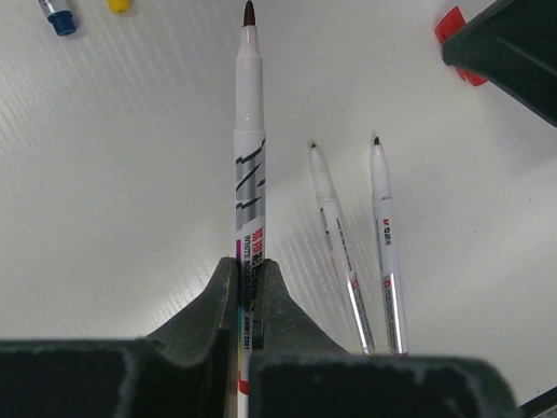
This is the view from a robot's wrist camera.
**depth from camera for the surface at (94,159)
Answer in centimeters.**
20.0 centimetres

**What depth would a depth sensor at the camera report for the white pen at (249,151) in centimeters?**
12.6 centimetres

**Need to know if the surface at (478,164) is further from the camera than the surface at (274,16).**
yes

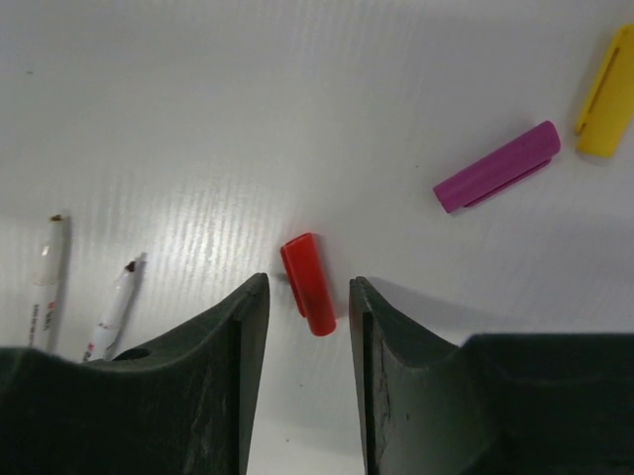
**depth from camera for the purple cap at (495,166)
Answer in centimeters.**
12.9 centimetres

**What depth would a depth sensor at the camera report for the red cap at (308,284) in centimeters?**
15.0 centimetres

